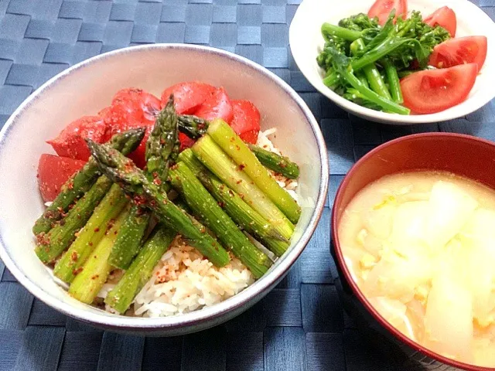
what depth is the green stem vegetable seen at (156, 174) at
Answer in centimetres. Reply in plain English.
Looks like 31 centimeters.
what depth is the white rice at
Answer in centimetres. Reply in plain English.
Looks like 31 centimeters.
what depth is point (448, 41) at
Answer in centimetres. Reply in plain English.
Looks like 43 centimeters.
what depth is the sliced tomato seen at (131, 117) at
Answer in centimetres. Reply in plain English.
Looks like 35 centimeters.
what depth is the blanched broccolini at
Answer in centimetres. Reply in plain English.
Looks like 42 centimeters.
